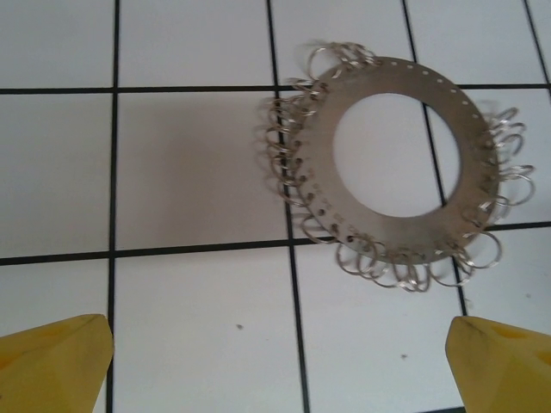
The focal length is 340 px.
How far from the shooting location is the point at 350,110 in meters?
0.223

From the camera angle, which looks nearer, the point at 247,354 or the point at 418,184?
the point at 247,354

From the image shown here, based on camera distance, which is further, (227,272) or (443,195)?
(443,195)

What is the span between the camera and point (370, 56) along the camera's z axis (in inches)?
9.16

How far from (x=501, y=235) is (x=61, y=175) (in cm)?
26.9

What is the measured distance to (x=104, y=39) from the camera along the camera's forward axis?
0.215 m

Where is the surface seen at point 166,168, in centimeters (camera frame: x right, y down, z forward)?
(-6.3, -2.4, 20.0)

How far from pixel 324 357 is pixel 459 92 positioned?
19.6 centimetres

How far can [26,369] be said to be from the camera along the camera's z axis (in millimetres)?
65

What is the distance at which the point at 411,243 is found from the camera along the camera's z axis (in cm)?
20.6

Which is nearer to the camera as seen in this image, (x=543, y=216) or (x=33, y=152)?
(x=33, y=152)

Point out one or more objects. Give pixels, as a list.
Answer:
- keyring (400, 235)

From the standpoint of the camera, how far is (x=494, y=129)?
0.760 feet

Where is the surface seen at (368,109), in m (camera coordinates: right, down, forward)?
(0.062, -0.065, 0.224)

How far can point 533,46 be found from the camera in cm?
25.1

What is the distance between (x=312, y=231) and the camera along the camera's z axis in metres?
0.202

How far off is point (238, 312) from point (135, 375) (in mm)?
61
